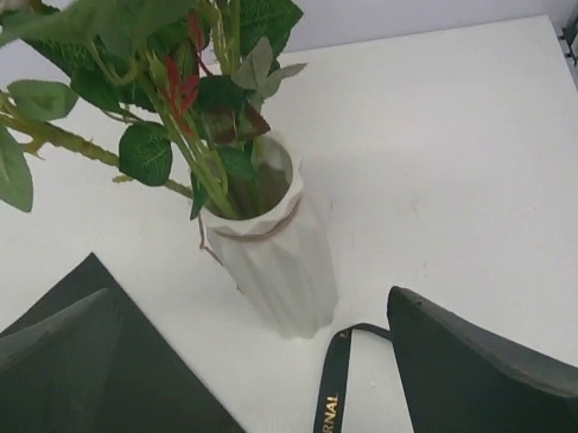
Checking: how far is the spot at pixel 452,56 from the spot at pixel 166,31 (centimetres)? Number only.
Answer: 51.2
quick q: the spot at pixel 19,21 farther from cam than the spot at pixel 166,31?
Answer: No.
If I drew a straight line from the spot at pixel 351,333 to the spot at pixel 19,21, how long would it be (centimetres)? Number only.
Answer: 38.3
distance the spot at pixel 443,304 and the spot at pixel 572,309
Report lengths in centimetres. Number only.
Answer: 11.2
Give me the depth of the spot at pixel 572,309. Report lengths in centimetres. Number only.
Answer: 43.3
